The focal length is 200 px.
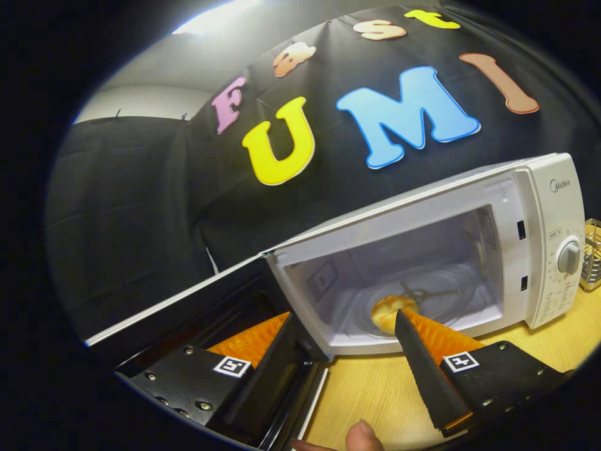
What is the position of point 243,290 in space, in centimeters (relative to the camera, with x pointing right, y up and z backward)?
(-6.6, -8.0, -21.1)

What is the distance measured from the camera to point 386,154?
46.7 centimetres

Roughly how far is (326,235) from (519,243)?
225 mm

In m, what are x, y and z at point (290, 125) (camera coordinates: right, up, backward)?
(-0.050, 0.384, -0.618)

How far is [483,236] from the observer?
190mm

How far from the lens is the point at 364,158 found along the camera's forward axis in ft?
1.653

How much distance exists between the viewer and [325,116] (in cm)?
54.2

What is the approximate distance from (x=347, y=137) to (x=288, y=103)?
300 mm

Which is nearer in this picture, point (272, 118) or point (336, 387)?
point (336, 387)

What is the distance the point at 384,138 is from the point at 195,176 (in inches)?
34.31

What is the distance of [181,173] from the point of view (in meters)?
0.896

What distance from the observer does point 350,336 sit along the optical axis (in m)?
0.266

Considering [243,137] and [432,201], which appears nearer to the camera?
[432,201]

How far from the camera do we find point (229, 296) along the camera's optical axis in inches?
7.43

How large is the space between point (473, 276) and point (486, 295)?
0.070 meters

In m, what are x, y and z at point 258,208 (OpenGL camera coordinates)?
(-0.156, 0.072, -0.738)

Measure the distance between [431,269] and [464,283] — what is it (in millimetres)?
108

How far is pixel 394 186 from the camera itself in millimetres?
476

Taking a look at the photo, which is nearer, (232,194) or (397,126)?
(397,126)

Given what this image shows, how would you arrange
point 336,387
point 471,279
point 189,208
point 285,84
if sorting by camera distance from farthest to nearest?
point 189,208
point 285,84
point 471,279
point 336,387

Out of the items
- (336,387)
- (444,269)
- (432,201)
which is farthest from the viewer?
(444,269)

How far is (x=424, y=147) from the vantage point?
0.404 metres

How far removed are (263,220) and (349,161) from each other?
378 millimetres
